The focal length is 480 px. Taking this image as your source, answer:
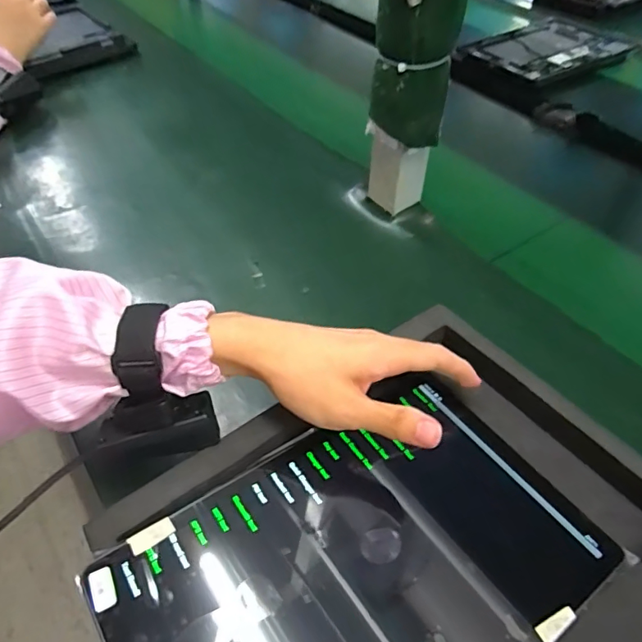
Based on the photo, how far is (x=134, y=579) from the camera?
0.802 feet

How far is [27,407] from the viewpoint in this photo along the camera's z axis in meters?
0.260

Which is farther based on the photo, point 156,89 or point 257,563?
point 257,563

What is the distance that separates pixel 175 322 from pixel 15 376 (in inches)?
3.42

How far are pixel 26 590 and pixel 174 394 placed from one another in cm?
94.5

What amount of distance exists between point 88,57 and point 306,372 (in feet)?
2.565

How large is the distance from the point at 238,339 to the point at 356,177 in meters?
0.333

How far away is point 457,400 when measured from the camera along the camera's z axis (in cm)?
34.8

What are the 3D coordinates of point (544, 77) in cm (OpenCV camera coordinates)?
(33.3, -36.0, 74.8)

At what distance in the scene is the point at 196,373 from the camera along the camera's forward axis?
27.6cm

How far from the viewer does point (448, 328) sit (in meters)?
0.369

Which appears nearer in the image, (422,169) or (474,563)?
(422,169)

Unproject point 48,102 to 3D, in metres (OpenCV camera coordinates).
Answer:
(-0.401, -0.318, 0.734)

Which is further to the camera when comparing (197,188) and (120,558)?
(197,188)

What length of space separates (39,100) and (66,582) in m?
0.869

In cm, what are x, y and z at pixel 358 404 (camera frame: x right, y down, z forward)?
(2.1, 4.8, 27.0)

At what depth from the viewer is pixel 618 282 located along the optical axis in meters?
0.476

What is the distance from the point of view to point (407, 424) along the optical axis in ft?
0.861

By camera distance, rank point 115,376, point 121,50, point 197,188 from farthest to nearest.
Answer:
1. point 121,50
2. point 197,188
3. point 115,376

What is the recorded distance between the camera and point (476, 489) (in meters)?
0.708

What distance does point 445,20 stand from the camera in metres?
0.382

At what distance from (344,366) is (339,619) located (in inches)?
32.29

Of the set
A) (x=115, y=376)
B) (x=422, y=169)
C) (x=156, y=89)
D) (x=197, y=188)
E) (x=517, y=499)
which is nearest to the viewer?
(x=115, y=376)
